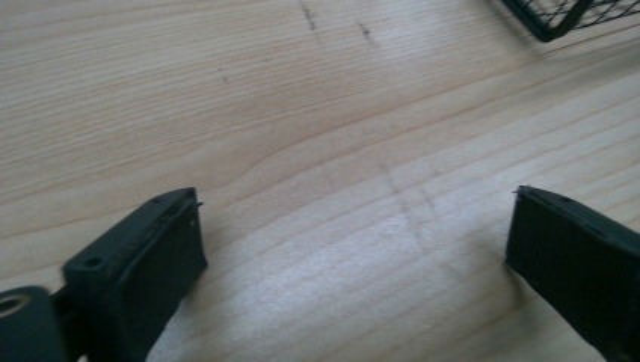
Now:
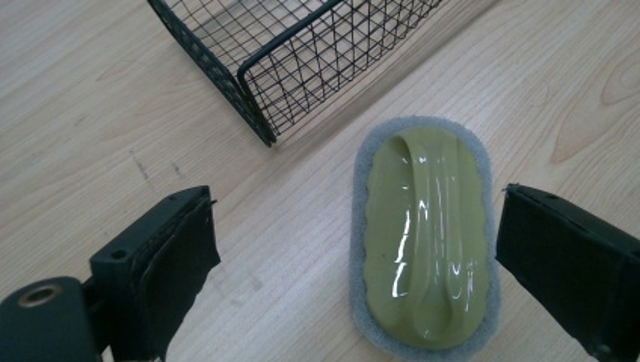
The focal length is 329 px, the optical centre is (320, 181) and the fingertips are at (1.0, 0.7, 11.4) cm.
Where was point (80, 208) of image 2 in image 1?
[195, 34]
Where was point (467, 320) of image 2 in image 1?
out of view
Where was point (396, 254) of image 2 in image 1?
out of view
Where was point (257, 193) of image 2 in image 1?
[503, 105]
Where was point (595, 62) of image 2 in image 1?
out of view
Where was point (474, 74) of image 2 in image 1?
out of view
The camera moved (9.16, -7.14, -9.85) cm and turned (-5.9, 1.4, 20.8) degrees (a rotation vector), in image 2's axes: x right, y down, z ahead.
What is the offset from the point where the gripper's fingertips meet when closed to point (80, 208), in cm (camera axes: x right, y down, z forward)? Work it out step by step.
Match in image 1: (195, 34)
Lens distortion: small
Corrected for the turn = (195, 34) rotated by (5.9, -1.4, -20.8) degrees = (127, 50)
Shift in y = 50 − 208 = -158 px
Pixels from centre = 50 − 181 = -131 px
Depth = (focal length × move down − pixels from centre × move ahead) / shift = (329 × (-7.14) − (-131) × (-9.85)) / (-158) = (-2349.06 − 1290.35) / (-158) = -3639.41 / (-158) = 23.0 cm
Right of the camera ≈ -17.0 cm
Down from the camera ≈ 2.0 cm
From the fingertips = (right, down, depth) − fingertips = (-17.0, 2.0, 23.0) − (1.0, 0.7, 11.4) = (-18.0, 1.3, 11.6) cm
Between the fingers? no
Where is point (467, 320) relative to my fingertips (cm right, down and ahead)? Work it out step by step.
Match in image 1: out of view, so can't triangulate
Depth by eye ≈ 15.1 cm
Right of the camera = (x − centre x) × depth / focal length = (467 − 320) × 15.1 / 329 = 6.7 cm
Down from the camera = (y − centre y) × depth / focal length = (320 − 181) × 15.1 / 329 = 6.4 cm
From the fingertips = (right, down, depth) − fingertips = (6.7, 6.4, 15.1) − (1.0, 0.7, 11.4) = (5.7, 5.7, 3.7) cm
Between the fingers? no
